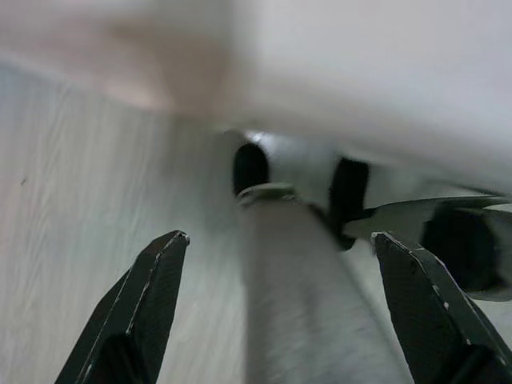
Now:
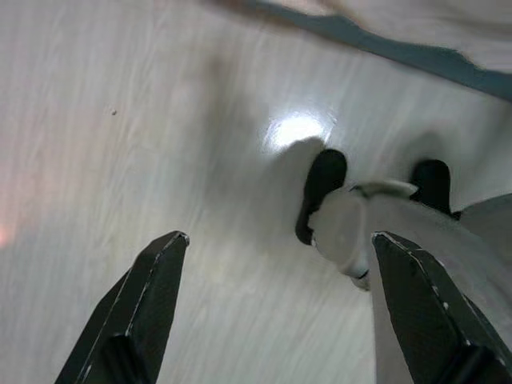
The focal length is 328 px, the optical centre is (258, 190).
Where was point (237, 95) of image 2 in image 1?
[151, 158]
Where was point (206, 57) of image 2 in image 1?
[116, 120]
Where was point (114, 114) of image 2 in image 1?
[23, 182]
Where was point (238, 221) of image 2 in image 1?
hidden
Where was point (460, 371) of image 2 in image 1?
on the gripper
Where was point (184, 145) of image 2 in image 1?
[102, 208]
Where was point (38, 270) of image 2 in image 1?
out of view
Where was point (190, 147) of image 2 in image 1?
[109, 210]
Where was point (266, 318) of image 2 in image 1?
[202, 364]
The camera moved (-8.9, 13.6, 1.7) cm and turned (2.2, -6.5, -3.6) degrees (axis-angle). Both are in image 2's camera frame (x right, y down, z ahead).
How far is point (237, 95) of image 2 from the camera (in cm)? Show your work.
Same point in image 1: (151, 158)
Lens distortion: small
Without the rotation = (151, 158) rotated by (-2.2, 6.5, 3.6) degrees = (193, 166)
Parallax in y = 166 - 95 = 71 px
Pixels from centre = 166 - 190 = -24 px
Depth = (focal length · move down - pixels from centre · move ahead) / parallax = (328 · 13.6 - (-24) · 1.7) / 71 = (4460.8 - (-40.8)) / 71 = 4501.6 / 71 = 63.4 cm
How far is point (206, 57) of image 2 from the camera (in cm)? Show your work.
Same point in image 1: (116, 120)
Lens distortion: small
Without the rotation = (116, 120) rotated by (-2.2, 6.5, 3.6) degrees = (163, 128)
Parallax in y = 128 - 57 = 71 px
Pixels from centre = 128 - 190 = -62 px
Depth = (focal length · move down - pixels from centre · move ahead) / parallax = (328 · 13.6 - (-62) · 1.7) / 71 = (4460.8 - (-105.4)) / 71 = 4566.2 / 71 = 64.3 cm
